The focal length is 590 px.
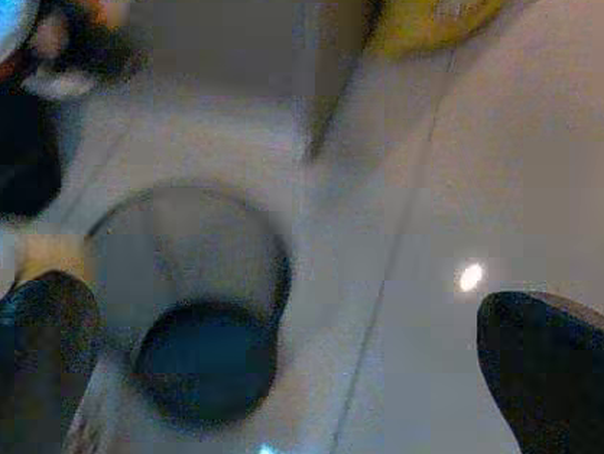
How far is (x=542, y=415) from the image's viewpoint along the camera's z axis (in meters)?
0.090

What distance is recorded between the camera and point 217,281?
0.837 metres

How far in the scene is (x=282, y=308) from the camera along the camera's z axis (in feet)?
2.429

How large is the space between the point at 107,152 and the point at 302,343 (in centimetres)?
49.6

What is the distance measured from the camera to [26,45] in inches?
9.59

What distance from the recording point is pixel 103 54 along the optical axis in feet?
0.890

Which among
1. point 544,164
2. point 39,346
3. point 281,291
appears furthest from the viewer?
point 544,164

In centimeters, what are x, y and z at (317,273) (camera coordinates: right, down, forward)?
(2.2, 7.2, 89.9)

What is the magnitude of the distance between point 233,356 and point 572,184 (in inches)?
24.20

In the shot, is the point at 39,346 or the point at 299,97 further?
the point at 299,97

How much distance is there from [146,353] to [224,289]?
0.146m

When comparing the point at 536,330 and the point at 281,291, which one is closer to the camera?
the point at 536,330

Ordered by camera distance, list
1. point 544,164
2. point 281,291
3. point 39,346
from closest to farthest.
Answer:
point 39,346 → point 281,291 → point 544,164

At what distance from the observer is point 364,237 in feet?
3.065

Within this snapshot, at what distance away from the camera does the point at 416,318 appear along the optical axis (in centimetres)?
86.5

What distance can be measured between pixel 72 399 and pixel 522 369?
70 millimetres

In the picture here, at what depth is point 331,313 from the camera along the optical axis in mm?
868

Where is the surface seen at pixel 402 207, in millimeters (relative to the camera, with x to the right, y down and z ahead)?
(160, -31, 969)

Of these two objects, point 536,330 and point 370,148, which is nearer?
point 536,330

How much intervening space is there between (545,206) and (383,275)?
0.290 meters

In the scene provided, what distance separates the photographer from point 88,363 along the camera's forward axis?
0.099m

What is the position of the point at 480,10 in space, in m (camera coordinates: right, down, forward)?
(0.337, -0.411, 1.169)

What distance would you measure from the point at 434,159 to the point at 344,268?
267mm
